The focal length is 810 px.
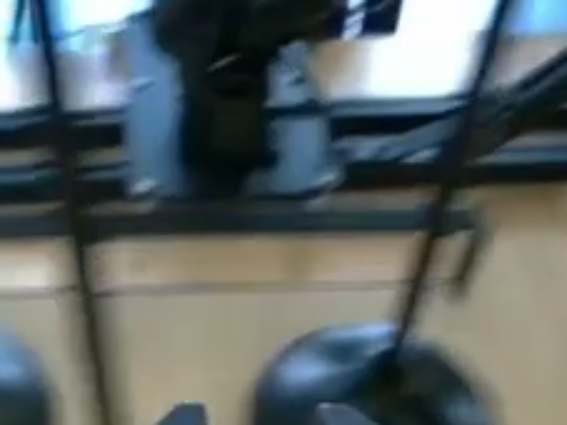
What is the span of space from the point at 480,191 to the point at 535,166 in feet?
0.125

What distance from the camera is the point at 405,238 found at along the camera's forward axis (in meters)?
0.501

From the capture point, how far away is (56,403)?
221mm

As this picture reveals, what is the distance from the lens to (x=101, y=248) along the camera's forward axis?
18.56 inches

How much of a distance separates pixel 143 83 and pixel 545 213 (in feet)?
0.891

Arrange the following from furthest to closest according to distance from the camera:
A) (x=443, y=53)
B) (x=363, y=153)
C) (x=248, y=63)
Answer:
1. (x=443, y=53)
2. (x=363, y=153)
3. (x=248, y=63)

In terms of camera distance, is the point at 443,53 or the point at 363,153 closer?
the point at 363,153

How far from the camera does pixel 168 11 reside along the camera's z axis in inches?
16.99

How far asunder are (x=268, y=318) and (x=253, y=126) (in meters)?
0.242

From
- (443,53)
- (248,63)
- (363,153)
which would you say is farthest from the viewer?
(443,53)

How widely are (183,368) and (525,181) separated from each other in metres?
0.369

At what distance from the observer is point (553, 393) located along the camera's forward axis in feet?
1.394

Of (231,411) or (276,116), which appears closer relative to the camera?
(231,411)

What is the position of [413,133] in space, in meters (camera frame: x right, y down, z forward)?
(0.079, -0.048, 0.531)

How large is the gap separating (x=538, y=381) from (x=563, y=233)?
12.0cm

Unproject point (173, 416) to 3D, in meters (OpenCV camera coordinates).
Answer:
(-0.014, 0.025, 0.098)

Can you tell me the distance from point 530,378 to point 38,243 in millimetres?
284

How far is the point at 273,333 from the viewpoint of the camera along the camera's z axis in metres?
0.248

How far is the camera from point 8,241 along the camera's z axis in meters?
0.467

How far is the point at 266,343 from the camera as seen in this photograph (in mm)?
245

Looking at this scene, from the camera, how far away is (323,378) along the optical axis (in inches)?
8.45

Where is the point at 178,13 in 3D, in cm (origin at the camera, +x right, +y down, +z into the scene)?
(-5.6, -10.2, 42.8)
